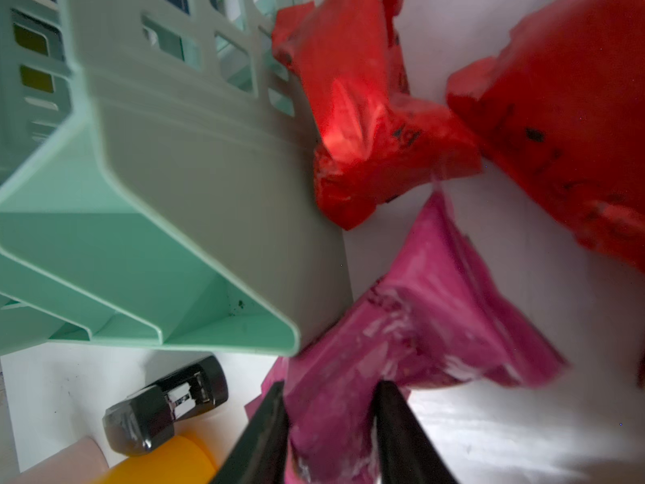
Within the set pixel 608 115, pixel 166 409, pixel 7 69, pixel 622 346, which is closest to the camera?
pixel 608 115

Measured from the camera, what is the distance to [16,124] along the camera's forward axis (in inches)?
4.00

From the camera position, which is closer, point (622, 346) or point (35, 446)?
point (622, 346)

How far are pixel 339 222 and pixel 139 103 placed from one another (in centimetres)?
6.9

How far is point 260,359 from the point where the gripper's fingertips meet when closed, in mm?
70

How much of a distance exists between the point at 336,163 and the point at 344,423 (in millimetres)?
69

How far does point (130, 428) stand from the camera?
146 mm

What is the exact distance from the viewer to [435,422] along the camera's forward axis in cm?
10.9

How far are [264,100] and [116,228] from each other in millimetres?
87

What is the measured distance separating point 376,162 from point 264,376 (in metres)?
0.13

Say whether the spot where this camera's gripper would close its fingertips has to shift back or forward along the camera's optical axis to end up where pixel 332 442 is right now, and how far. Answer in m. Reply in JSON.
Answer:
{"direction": "back", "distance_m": 0.020}

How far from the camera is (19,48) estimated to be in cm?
10.4

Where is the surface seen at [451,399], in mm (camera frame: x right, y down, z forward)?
(50, 57, 105)

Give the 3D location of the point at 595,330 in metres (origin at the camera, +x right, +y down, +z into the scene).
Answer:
(0.085, 0.026, 0.083)

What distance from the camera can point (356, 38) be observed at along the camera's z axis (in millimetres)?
70

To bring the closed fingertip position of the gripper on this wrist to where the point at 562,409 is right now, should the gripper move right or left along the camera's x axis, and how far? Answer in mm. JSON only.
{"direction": "right", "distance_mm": 78}

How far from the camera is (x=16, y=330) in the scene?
7.74 inches

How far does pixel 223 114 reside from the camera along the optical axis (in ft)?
0.25

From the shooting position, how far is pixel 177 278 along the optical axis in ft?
0.46

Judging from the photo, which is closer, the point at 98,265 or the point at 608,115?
the point at 608,115

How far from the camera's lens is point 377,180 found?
0.09 m

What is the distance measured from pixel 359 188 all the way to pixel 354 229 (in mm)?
31

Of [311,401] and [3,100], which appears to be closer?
[311,401]

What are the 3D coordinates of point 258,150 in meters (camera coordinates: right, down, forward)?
(-0.021, -0.027, 0.087)

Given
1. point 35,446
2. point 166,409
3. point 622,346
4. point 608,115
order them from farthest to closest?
1. point 35,446
2. point 166,409
3. point 622,346
4. point 608,115

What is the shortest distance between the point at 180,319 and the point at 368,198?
0.11m

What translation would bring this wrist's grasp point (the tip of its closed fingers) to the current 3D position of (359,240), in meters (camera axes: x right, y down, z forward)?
(0.015, -0.051, 0.023)
